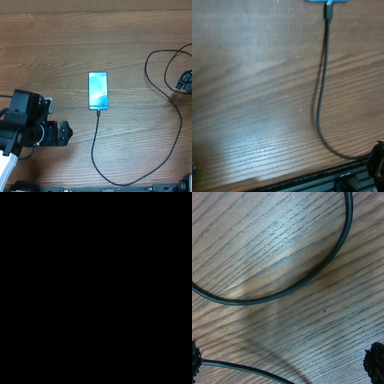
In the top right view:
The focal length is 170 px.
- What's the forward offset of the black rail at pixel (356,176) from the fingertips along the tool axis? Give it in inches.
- 6.0 in
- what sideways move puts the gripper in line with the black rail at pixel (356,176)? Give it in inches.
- 5.8 in right
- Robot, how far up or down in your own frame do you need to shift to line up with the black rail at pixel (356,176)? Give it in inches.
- 7.9 in down
